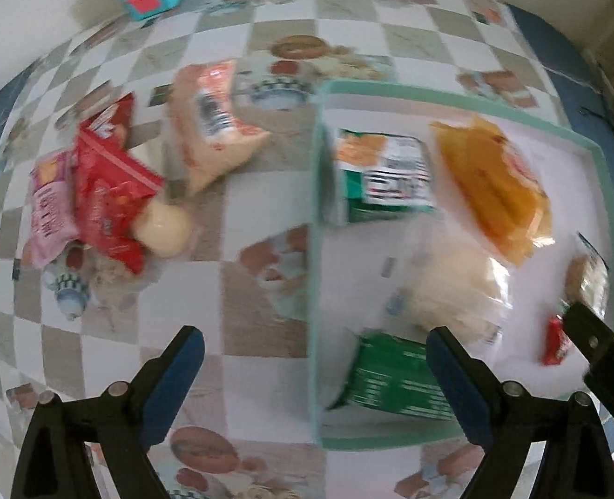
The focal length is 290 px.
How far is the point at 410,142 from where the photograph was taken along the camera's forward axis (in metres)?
0.160

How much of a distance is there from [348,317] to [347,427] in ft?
0.240

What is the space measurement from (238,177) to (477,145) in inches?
6.31

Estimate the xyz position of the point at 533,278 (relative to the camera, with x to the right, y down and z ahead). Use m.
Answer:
(0.172, 0.022, 0.167)

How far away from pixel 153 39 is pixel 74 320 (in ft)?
1.005

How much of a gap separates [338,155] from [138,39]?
1.019 feet

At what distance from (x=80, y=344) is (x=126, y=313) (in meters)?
0.064

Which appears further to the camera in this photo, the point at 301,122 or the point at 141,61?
the point at 141,61

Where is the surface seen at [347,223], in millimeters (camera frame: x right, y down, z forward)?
(23, -15, 165)

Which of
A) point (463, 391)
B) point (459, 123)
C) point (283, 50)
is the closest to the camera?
point (463, 391)

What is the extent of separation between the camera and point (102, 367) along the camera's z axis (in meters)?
0.167

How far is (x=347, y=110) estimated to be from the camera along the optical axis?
0.192m

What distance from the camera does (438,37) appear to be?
213mm

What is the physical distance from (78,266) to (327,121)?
231 millimetres

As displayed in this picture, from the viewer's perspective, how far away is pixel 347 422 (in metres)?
0.157

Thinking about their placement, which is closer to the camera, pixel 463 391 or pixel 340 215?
pixel 463 391

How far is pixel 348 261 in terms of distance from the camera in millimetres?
174

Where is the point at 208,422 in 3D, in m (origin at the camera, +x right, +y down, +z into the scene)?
(-0.067, 0.117, 0.160)

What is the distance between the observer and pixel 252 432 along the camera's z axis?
15.8cm

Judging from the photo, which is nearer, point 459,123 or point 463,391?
point 463,391

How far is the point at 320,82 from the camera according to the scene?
20.3 cm

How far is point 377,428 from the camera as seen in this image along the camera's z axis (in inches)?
6.10

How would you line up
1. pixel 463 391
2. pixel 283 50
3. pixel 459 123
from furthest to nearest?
pixel 283 50 > pixel 459 123 > pixel 463 391
